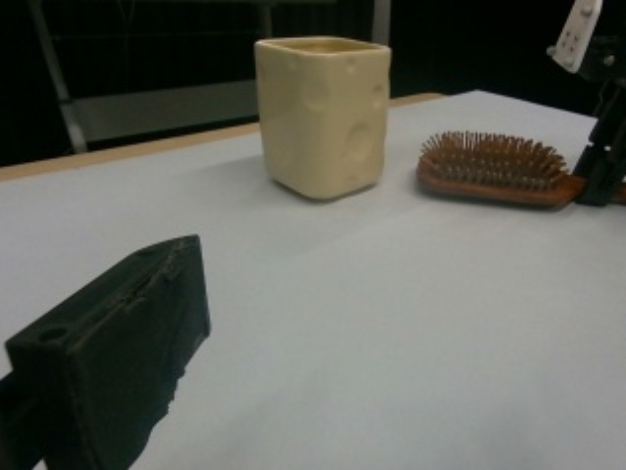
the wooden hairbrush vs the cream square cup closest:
cream square cup
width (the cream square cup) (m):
0.099
